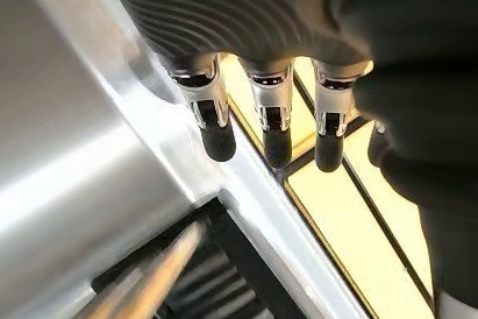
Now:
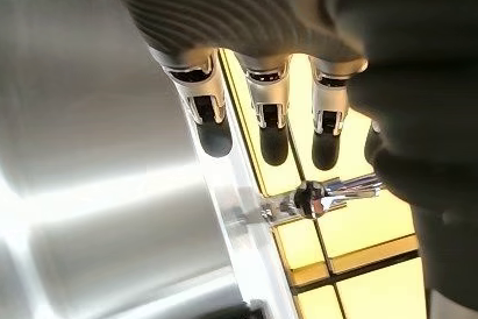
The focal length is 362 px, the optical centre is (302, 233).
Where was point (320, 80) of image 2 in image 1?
on the gripper
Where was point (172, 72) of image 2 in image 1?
on the gripper
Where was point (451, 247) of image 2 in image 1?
on the gripper
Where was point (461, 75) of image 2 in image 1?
on the gripper
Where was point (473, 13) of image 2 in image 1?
on the gripper
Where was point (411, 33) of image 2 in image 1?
on the gripper
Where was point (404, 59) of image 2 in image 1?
on the gripper
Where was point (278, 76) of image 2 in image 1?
on the gripper
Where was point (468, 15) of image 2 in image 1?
on the gripper
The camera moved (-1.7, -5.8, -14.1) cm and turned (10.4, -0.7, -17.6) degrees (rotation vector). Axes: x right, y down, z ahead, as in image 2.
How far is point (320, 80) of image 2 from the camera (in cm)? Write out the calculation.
Same point in image 1: it moves with the camera, so can't triangulate
Depth ~ 14.7 cm
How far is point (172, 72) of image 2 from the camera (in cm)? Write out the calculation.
Same point in image 1: it moves with the camera, so can't triangulate
Depth ~ 12.7 cm
